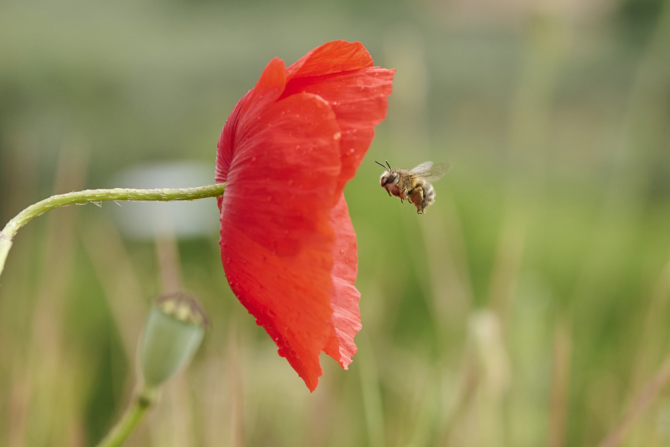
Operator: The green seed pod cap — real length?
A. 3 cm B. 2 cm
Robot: B.
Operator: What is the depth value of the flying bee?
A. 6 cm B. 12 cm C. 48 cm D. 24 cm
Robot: D.
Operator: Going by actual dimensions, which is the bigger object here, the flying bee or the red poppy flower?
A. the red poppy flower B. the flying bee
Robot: A.
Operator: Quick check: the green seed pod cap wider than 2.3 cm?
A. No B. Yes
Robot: A.
